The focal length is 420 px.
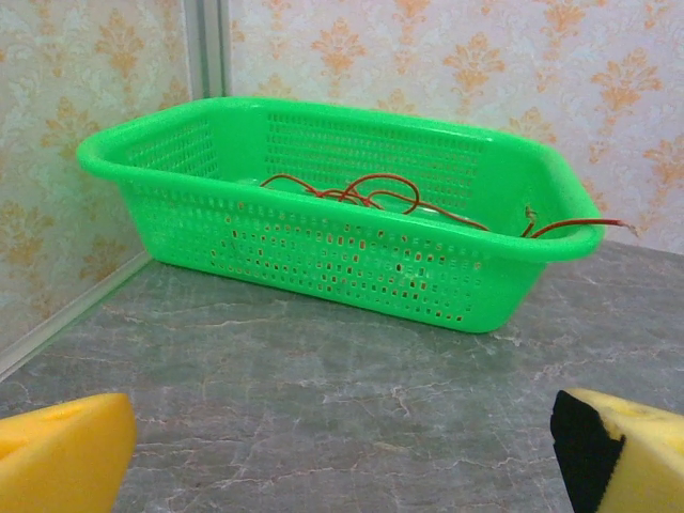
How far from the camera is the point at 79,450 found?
0.08 metres

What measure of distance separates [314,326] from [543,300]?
0.645 feet

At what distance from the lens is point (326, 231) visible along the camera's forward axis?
0.877 ft

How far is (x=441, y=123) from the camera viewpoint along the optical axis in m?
0.45

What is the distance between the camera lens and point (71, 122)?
0.34 m

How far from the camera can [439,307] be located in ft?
0.94

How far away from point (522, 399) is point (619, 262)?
9.81 inches

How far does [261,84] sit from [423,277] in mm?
343

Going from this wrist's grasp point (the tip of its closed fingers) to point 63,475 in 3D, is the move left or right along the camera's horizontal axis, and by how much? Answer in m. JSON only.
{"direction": "left", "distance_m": 0.049}

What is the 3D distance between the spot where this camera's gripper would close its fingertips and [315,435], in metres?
0.15

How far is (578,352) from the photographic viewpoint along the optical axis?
299mm

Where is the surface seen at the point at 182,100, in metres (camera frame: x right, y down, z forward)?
(-0.173, -0.176, 0.469)

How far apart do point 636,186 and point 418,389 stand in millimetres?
349

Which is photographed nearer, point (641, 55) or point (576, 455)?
point (576, 455)

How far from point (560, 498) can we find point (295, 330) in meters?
0.18

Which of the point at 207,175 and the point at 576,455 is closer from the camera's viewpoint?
the point at 576,455

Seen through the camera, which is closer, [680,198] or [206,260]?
[206,260]

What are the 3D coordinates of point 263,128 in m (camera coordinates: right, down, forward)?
(-0.086, -0.150, 0.490)

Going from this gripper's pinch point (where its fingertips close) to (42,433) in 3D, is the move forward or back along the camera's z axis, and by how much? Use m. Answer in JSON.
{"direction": "back", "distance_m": 0.020}

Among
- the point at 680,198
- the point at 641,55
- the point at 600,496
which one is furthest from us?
the point at 680,198

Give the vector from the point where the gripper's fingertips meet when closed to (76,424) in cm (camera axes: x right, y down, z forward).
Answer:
(-4.9, -0.4, -1.7)

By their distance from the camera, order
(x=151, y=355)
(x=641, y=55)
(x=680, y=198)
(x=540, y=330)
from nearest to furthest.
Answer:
(x=151, y=355) → (x=540, y=330) → (x=641, y=55) → (x=680, y=198)

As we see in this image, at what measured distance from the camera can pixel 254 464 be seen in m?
0.21

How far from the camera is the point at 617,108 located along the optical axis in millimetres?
406

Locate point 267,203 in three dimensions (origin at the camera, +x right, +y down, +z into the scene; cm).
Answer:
(-4.2, -3.3, 25.3)

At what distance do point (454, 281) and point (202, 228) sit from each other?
178mm

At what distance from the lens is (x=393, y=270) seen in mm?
275
